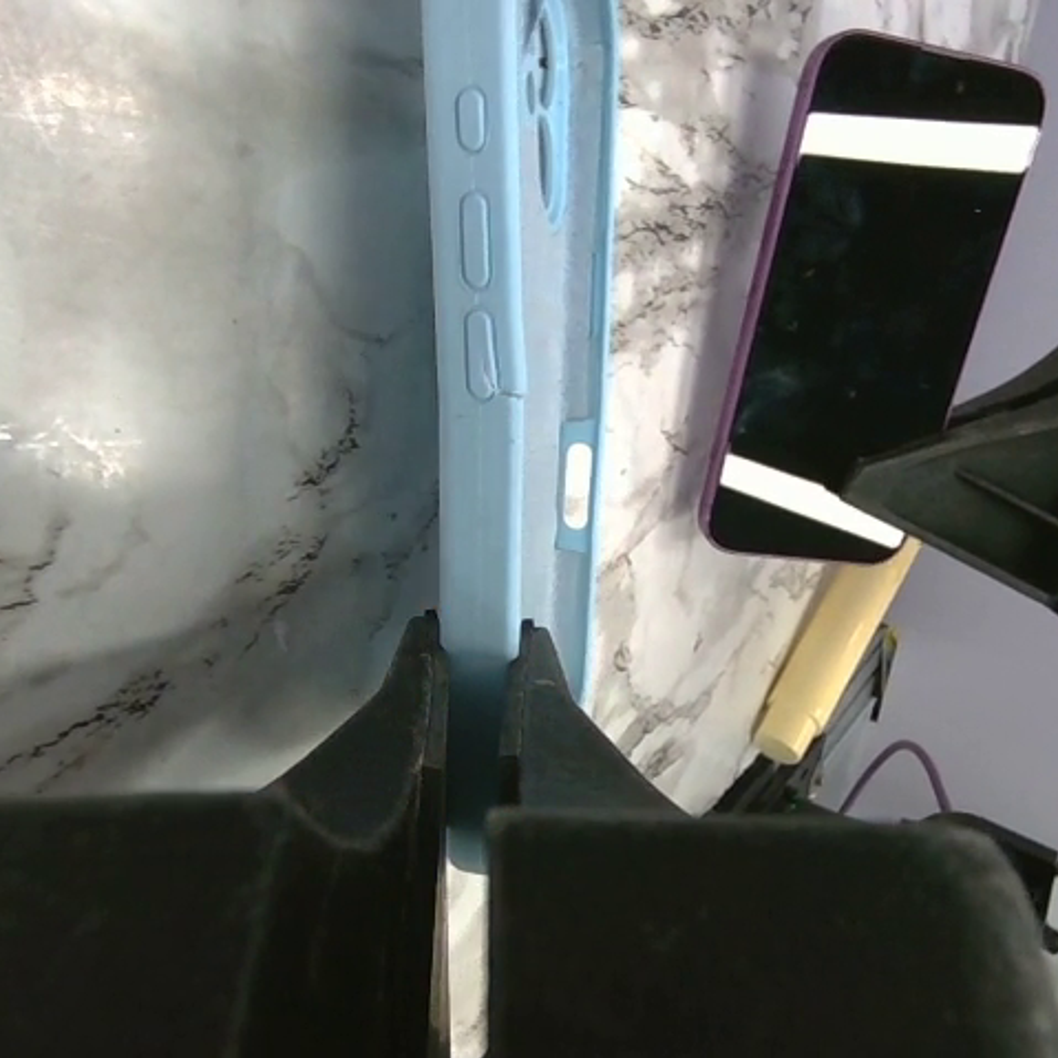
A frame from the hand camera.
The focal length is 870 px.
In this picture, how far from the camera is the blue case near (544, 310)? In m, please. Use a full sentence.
Measured from the camera, the blue case near (544, 310) is 0.164 metres away.
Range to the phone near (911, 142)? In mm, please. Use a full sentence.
The distance between the lens and the phone near (911, 142) is 231 millimetres.
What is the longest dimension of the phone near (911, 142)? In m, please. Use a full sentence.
The maximum extent of the phone near (911, 142) is roughly 0.144 metres.
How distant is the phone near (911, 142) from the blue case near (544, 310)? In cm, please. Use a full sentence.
The straight-line distance between the blue case near (544, 310) and the phone near (911, 142) is 13.6 centimetres.
